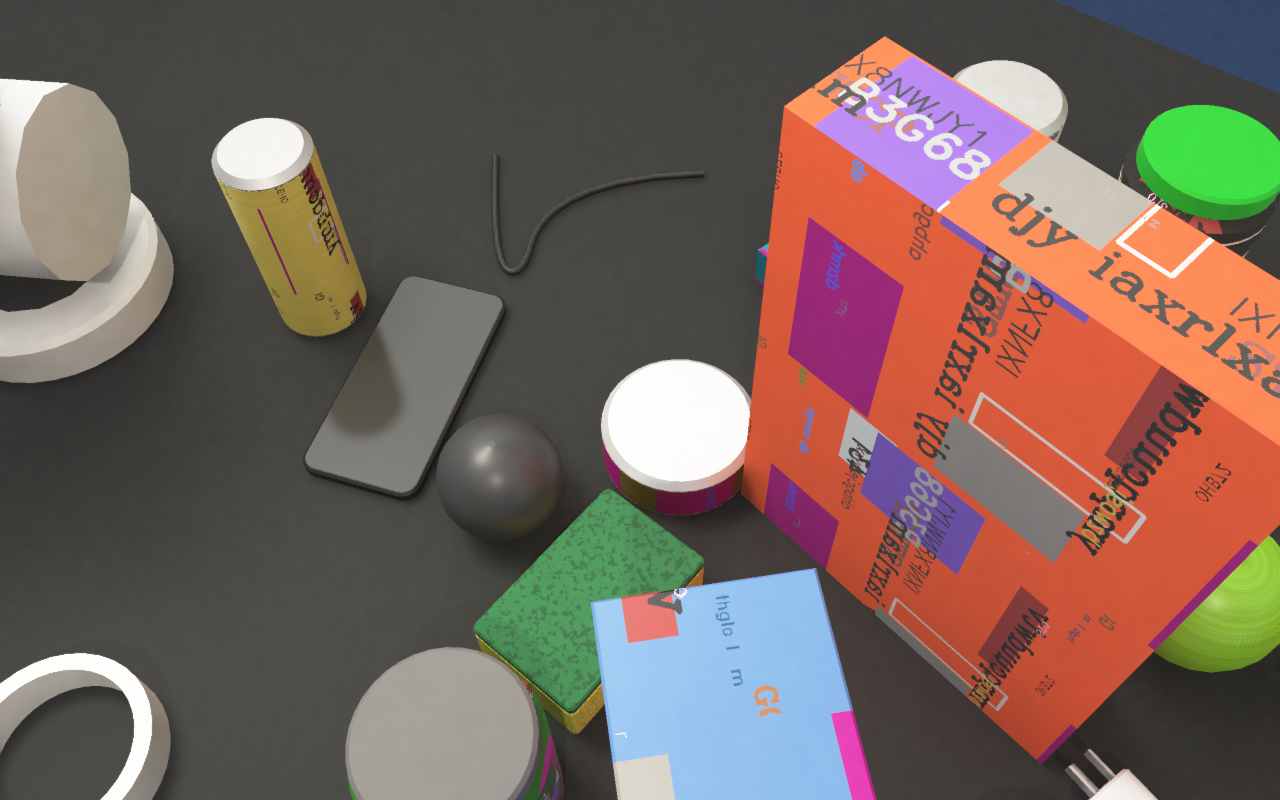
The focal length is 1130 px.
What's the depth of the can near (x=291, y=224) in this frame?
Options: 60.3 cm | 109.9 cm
60.3 cm
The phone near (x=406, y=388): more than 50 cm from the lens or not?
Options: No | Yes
Yes
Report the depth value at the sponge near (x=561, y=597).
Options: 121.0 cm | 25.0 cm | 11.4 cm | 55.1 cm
55.1 cm
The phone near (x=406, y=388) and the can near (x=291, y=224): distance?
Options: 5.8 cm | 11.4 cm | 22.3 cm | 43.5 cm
11.4 cm
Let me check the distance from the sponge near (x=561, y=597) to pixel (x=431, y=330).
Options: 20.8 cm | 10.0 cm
20.8 cm
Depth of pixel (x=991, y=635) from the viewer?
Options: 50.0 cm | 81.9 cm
50.0 cm
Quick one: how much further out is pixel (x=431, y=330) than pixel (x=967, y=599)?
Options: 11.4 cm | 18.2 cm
18.2 cm
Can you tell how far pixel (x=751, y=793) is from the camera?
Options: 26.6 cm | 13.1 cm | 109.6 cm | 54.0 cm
26.6 cm
